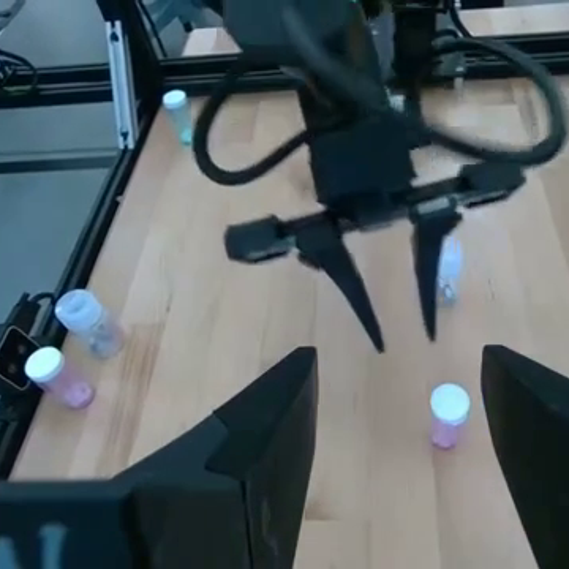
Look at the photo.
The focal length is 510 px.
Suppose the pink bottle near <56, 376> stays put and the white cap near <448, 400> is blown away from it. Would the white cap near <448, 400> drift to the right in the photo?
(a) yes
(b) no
(a)
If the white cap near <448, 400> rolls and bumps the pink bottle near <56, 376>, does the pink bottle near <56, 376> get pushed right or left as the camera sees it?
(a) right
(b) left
(b)
